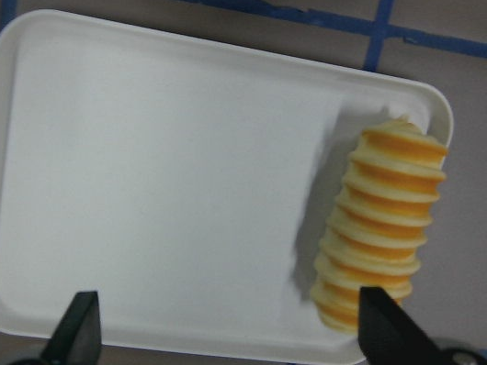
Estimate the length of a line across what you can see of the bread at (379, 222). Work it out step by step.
Real size ≈ 14.2 cm
Edge pixels: (345, 331), (411, 123)
Size in pixels = √((411 - 345)² + (331 - 123)²) = 218 px
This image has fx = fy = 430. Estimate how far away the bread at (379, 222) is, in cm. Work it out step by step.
Distance from the camera = focal length · real size / size in pixels = 430 · 14.2 / 218 = 28.0 cm
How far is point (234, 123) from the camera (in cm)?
29.1
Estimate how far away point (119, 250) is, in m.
0.304
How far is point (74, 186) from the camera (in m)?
0.291
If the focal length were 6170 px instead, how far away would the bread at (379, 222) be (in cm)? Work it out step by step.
Distance from the camera = focal length · real size / size in pixels = 6170 · 14.2 / 218 = 401.9 cm
